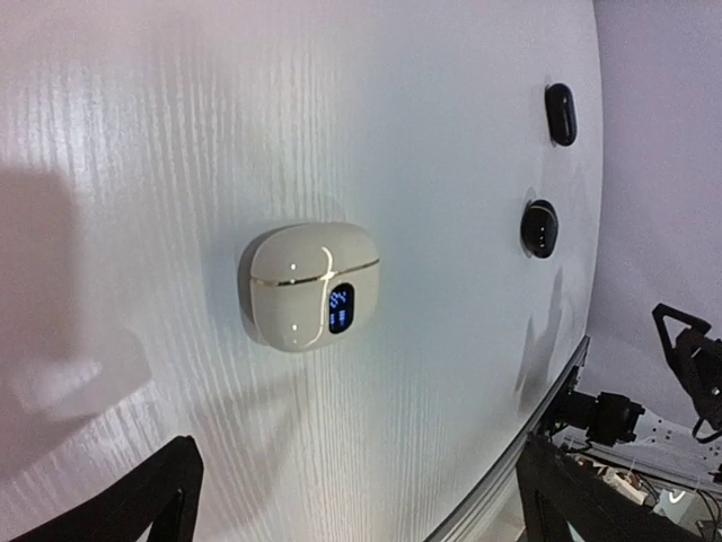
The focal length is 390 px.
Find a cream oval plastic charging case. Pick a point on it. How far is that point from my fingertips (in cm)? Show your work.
Where the fingertips would meet: at (359, 464), depth ≈ 9.3 cm
Cream oval plastic charging case: at (314, 271), depth ≈ 12.9 cm
Forward = object depth − fingertip depth = 12.9 − 9.3 = 3.6 cm
Right of the fingertips ≈ -1.5 cm
Down from the fingertips ≈ -5.1 cm
Straight-line distance = √(forward² + right² + down²) = √(3.6² + (-1.5)² + (-5.1)²) = 6.4 cm
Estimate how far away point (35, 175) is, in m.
0.08
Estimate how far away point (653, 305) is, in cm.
61.6
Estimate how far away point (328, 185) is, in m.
0.15
